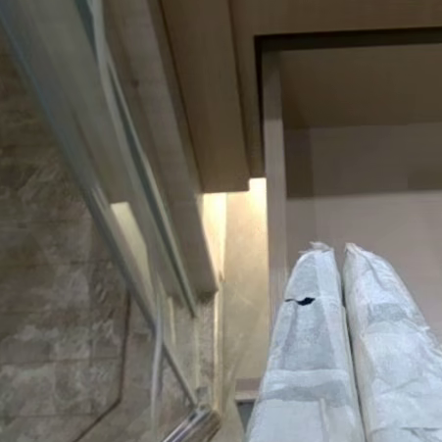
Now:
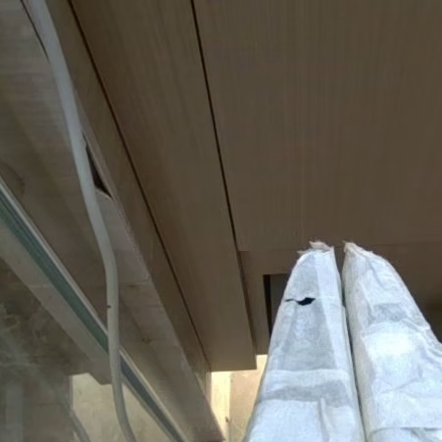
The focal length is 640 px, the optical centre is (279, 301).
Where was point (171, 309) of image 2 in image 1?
[158, 54]
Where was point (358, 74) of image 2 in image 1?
out of view
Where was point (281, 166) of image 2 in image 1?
out of view
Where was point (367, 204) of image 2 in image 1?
out of view
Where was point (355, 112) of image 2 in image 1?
out of view
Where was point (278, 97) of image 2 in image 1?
out of view
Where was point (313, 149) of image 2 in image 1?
out of view
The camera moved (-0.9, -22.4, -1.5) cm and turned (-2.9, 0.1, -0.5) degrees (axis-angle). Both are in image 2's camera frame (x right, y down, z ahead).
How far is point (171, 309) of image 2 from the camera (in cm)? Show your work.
Match in image 1: (158, 54)
Lens distortion: small
With the camera's turn undone = (158, 54) rotated by (2.9, -0.1, 0.5) degrees = (157, 15)
Parallax in y = 15 - 309 = -294 px
Pixels from centre = 15 - 301 = -286 px
Depth = (focal length * move down - pixels from centre * move ahead) / parallax = (640 * (-22.4) - (-286) * (-1.5)) / (-294) = (-14336 - 429) / (-294) = -14765 / (-294) = 50.2 cm
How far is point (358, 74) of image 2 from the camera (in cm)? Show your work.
Match in image 1: out of view, so can't triangulate
Depth by eye: about 33.3 cm
